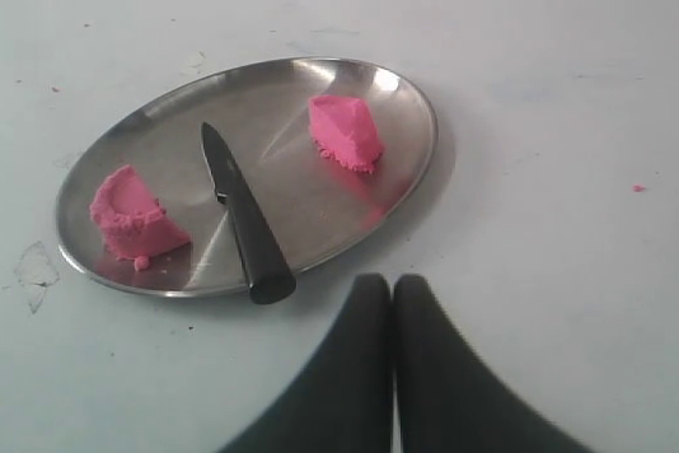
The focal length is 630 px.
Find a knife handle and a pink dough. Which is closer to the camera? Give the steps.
Knife handle: pixel (271, 280), depth ≈ 31.7 cm
Pink dough: pixel (342, 125), depth ≈ 42.2 cm
Depths: 31.7 < 42.2
Closer to the camera: knife handle
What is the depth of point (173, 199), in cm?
43.7
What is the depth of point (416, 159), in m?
0.417
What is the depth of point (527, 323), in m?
0.303
